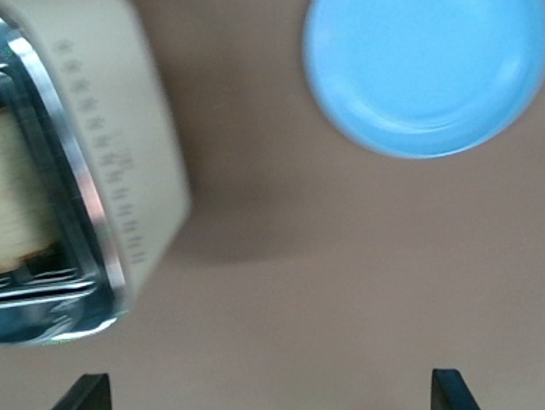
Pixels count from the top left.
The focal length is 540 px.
* **depth of the blue plate at (x=430, y=34):** 45 cm
* **the cream toaster at (x=126, y=152) or the surface at (x=25, y=141) farther away:** the cream toaster at (x=126, y=152)
* **3D dist the surface at (x=198, y=253) to the cream toaster at (x=126, y=152):** 20 cm
* **estimated depth of the surface at (x=506, y=180):** 50 cm
* **3D distance between the surface at (x=134, y=398) and the blue plate at (x=430, y=34):** 54 cm
* **farther one between the surface at (x=392, y=254) and the surface at (x=134, y=398):** the surface at (x=134, y=398)
* **the surface at (x=251, y=272) camera range:** 58 cm
